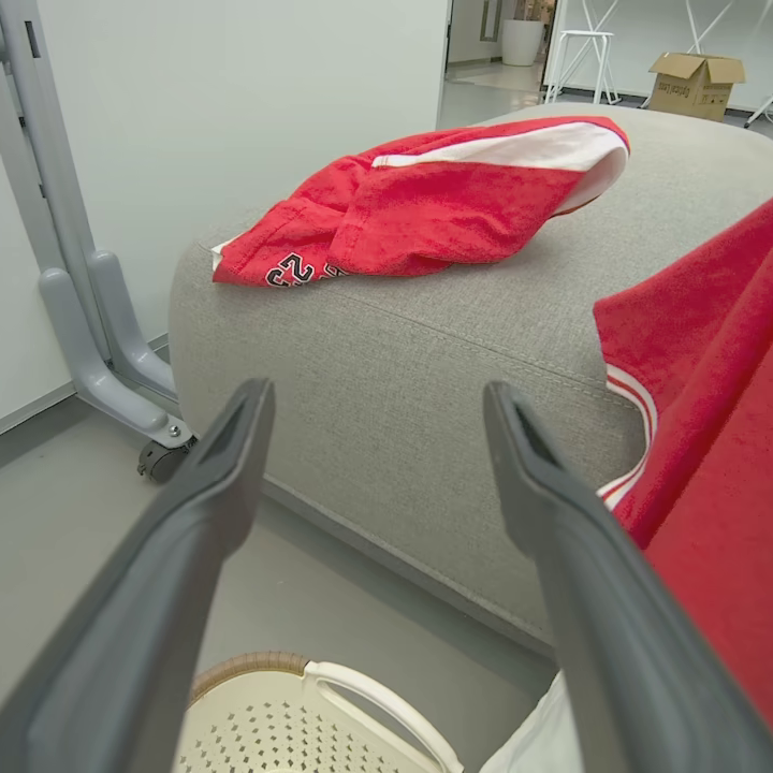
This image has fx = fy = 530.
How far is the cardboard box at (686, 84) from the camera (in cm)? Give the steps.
True size ≈ 36.2 cm
Edges: (655, 80), (731, 91)
Size in the image = √((731 − 655)² + (91 − 80)²) = 77 px
Distance from the camera = focal length × true size ÷ size in the image = 530 × 36.2 ÷ 77 = 249.2 cm
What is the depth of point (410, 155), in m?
0.423
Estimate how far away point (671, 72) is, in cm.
255.3
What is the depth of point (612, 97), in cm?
312.9
